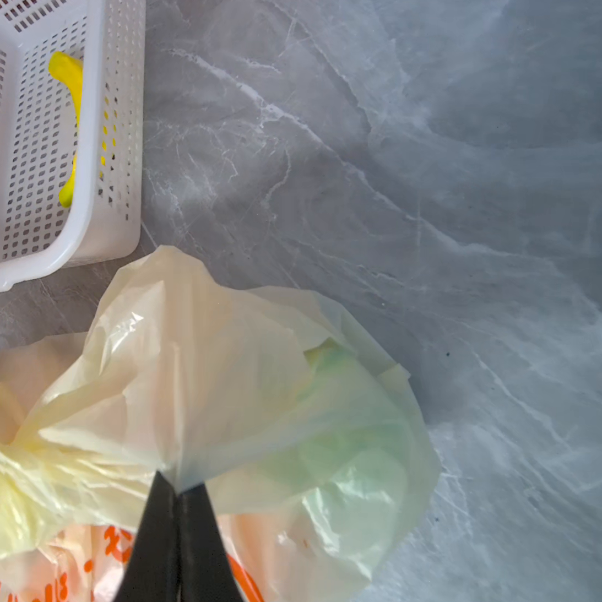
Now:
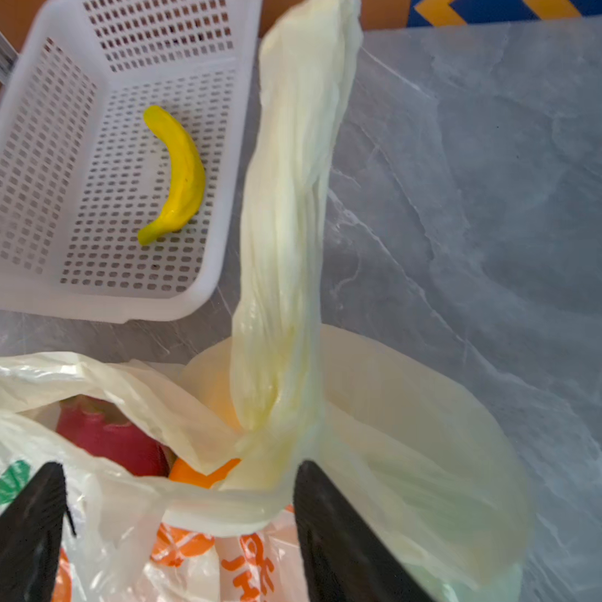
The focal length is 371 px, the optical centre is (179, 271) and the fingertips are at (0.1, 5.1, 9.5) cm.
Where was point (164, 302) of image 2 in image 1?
[42, 255]
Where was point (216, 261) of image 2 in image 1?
[86, 194]
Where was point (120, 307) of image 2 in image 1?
[3, 272]
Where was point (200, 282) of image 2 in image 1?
[72, 223]
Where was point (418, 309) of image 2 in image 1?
[360, 196]
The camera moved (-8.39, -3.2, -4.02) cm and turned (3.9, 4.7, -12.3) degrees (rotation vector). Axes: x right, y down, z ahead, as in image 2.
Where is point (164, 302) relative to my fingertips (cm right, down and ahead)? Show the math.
In image 1: (42, 255)
Lens distortion: small
With the camera's turn undone = (42, 255) rotated by (-3.9, -4.7, 12.3) degrees = (11, 247)
Disparity in x = 11 - 164 = -153 px
Pixels from centre = 11 - 179 = -168 px
Depth = (focal length * move right - pixels from centre * move ahead) / disparity = (371 * (-8.39) - (-168) * (-4.02)) / (-153) = (-3112.69 - 675.36) / (-153) = -3788.05 / (-153) = 24.8 cm
Right of the camera: about -1.0 cm
Down from the camera: about 1.9 cm
From the fingertips = (right, down, depth) - fingertips = (-1.0, 1.9, 24.8) - (0.1, 5.1, 9.5) = (-1.1, -3.2, 15.3) cm
Between the fingers? no
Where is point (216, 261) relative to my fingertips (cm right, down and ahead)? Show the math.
In image 1: (86, 194)
Lens distortion: small
With the camera's turn undone = (86, 194) rotated by (-3.9, -4.7, 12.3) degrees = (71, 197)
Disparity in x = 71 - 216 = -145 px
Pixels from centre = 71 - 179 = -108 px
Depth = (focal length * move right - pixels from centre * move ahead) / disparity = (371 * (-8.39) - (-108) * (-4.02)) / (-145) = (-3112.69 - 434.16) / (-145) = -3546.85 / (-145) = 24.5 cm
Right of the camera = (x - centre x) * depth / focal length = (216 - 179) * 24.5 / 371 = 2.4 cm
Down from the camera = (y - centre y) * depth / focal length = (261 - 271) * 24.5 / 371 = -0.7 cm
From the fingertips = (right, down, depth) - fingertips = (2.4, -0.7, 24.5) - (0.1, 5.1, 9.5) = (2.3, -5.8, 15.0) cm
Between the fingers? no
